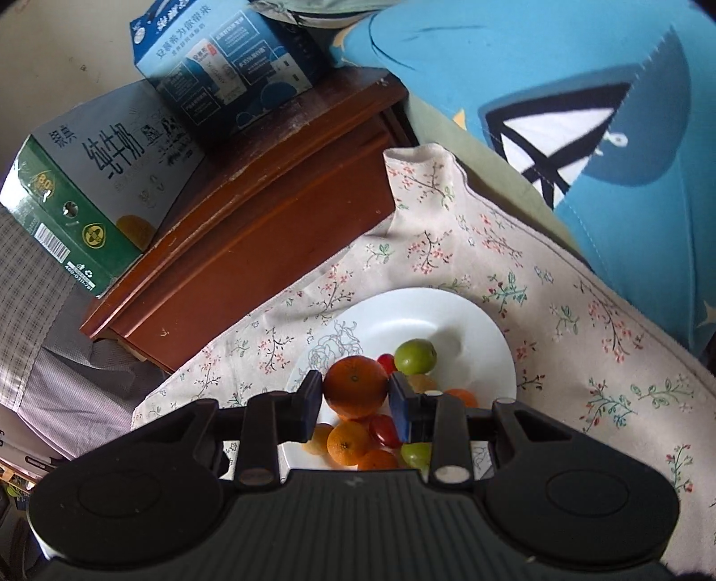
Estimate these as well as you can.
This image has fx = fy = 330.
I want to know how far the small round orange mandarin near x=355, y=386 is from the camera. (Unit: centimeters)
Around 13.7 cm.
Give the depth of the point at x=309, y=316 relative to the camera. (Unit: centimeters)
Around 36.7 cm.
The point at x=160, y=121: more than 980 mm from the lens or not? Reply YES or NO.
NO.
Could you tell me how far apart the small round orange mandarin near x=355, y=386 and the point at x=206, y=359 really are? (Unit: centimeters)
Around 35.5 cm.
